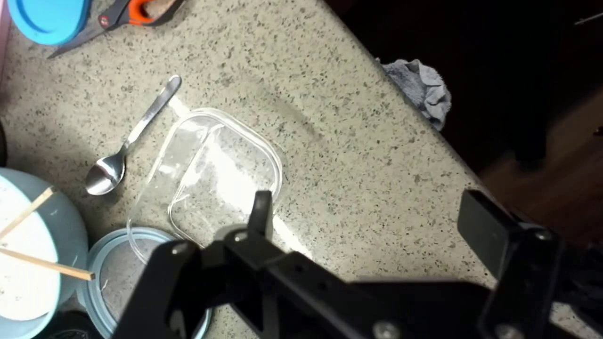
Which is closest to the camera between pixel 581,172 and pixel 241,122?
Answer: pixel 241,122
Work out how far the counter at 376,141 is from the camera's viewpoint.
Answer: 371 mm
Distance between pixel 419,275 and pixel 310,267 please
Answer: 334 mm
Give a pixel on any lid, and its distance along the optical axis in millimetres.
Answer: 108,286, 479 mm
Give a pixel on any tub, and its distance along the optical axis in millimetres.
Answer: 221,159, 412 mm
